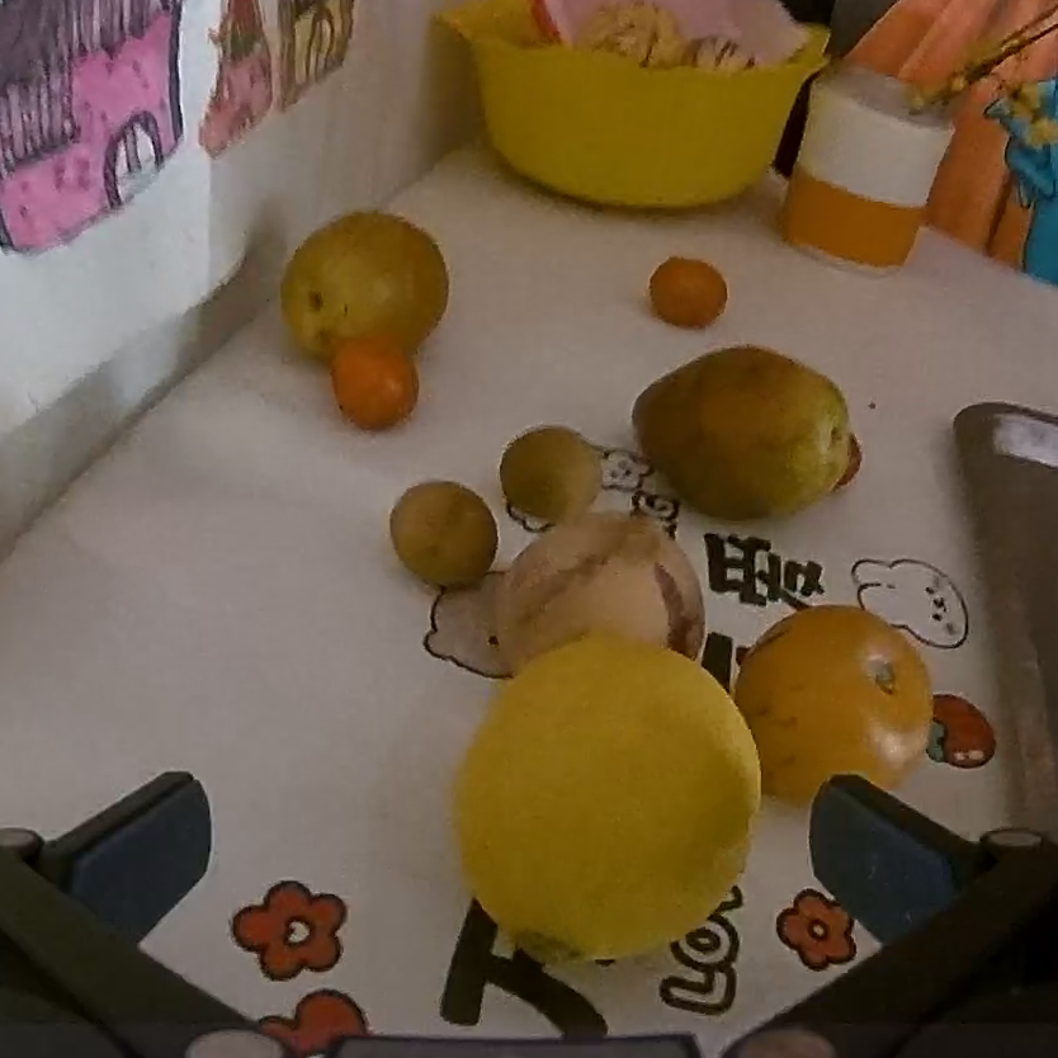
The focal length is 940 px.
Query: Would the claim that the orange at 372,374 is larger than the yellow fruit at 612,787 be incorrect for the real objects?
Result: yes
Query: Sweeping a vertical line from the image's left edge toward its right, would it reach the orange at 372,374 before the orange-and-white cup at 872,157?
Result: yes
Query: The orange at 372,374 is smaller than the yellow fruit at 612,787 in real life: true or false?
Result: true
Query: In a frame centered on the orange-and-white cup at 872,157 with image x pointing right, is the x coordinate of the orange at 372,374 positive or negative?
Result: negative
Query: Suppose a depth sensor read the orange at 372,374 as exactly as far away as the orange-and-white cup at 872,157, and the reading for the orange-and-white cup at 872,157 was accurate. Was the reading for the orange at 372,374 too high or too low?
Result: too high
